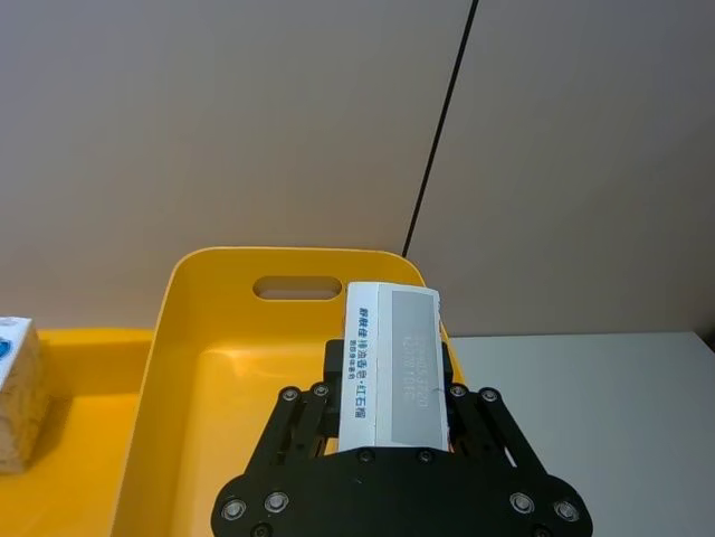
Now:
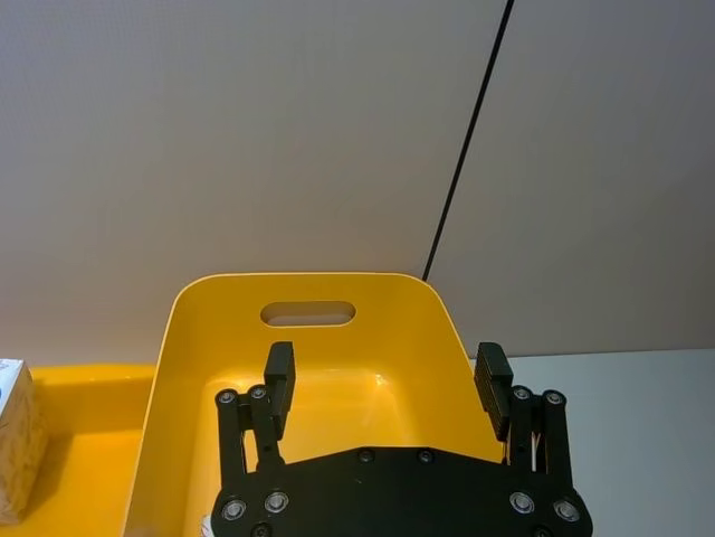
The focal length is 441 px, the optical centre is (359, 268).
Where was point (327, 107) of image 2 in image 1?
[318, 90]
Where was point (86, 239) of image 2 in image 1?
[91, 210]
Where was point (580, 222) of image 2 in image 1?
[551, 205]
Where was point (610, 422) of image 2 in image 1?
[581, 398]
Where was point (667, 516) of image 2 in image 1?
[629, 480]
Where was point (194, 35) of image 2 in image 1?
[198, 19]
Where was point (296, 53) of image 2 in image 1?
[290, 38]
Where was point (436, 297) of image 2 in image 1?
[418, 275]
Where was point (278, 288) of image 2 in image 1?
[270, 262]
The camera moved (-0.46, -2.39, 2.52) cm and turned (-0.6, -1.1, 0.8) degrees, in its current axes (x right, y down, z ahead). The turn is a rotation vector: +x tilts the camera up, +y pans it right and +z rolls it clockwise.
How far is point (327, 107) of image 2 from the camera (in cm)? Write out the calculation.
In image 1: (318, 90)
Lens distortion: small
Without the rotation = (318, 90) rotated by (0.6, 1.1, -0.8) degrees = (324, 85)
Shift in y = 85 - 107 = -22 px
Pixels from centre = 85 - 268 = -183 px
Depth = (focal length * move down - pixels from centre * move ahead) / shift = (441 * (-2.39) - (-183) * 2.52) / (-22) = (-1053.99 - (-461.16)) / (-22) = -592.83 / (-22) = 26.9 cm
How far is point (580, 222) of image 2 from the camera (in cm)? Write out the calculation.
In image 1: (551, 205)
Lens distortion: small
Without the rotation = (551, 205) rotated by (0.6, 1.1, -0.8) degrees = (561, 197)
Shift in y = 197 - 222 = -25 px
Pixels from centre = 197 - 268 = -71 px
Depth = (focal length * move down - pixels from centre * move ahead) / shift = (441 * (-2.39) - (-71) * 2.52) / (-25) = (-1053.99 - (-178.92)) / (-25) = -875.07 / (-25) = 35.0 cm
